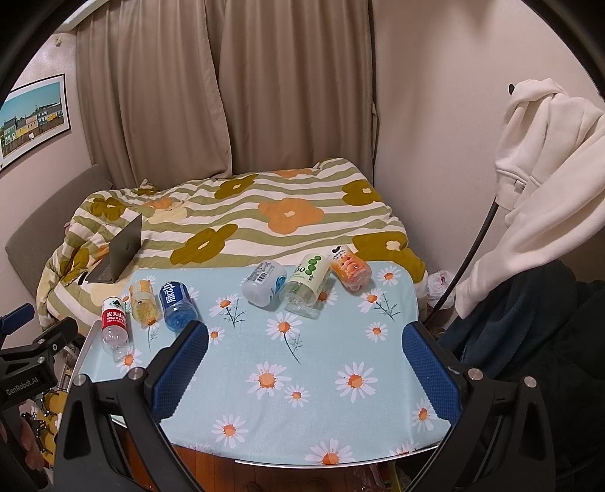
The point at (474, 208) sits 0.602 metres from the camera.
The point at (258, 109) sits 1.275 metres from the camera.
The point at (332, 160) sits 1.407 metres from the camera.
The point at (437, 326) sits 0.836 metres from the camera.
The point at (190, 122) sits 1.208 metres from the camera.
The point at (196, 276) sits 0.505 metres from the camera.
